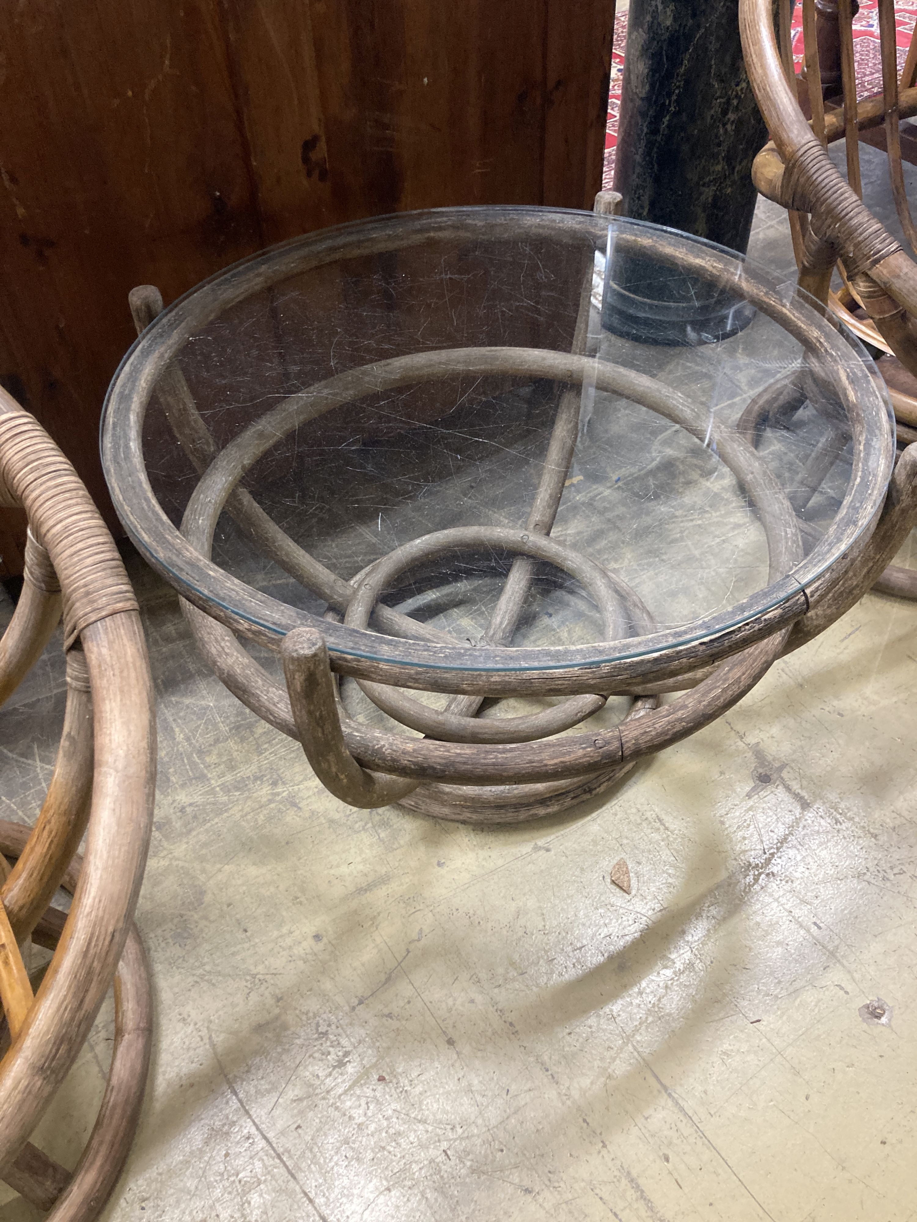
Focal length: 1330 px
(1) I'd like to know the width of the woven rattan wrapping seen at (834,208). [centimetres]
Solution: 5cm
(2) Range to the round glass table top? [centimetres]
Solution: 122cm
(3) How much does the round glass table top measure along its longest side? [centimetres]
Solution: 70cm
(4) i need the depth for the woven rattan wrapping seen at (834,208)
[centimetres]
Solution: 124cm
